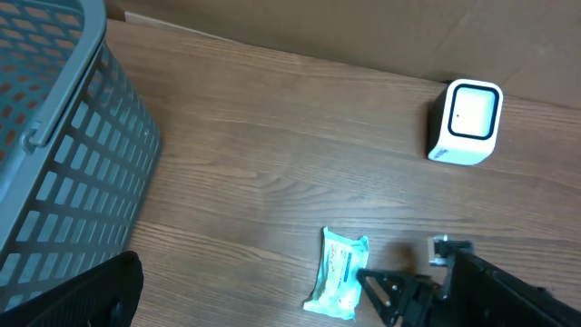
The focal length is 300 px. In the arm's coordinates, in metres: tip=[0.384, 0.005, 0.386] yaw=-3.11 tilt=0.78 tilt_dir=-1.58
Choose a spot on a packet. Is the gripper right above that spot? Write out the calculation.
Packet: at (333, 301)
Going straight down, the gripper lands at: (280, 263)
Error right in the picture: about 0.077 m
Error up in the picture: about -0.051 m
Picture right, in the arm's axes = (cos(yaw), sin(yaw)) = (cos(-3.11), sin(-3.11)) = (-1.000, -0.032)
Picture up, in the arm's axes = (-sin(yaw), cos(yaw)) = (0.032, -1.000)
Move = error right * picture right + error up * picture up = 0.077 * (-1.000, -0.032) + (-0.051) * (0.032, -1.000) = (-0.079, 0.049) m
Target = tip + move = (0.384, 0.005) + (-0.079, 0.049) = (0.305, 0.054) m
Distance to move = sqrt((-0.079)^2 + 0.049^2) = 0.093 m
Lined up (within 0.02 m)? 0.093 >= 0.02, so no
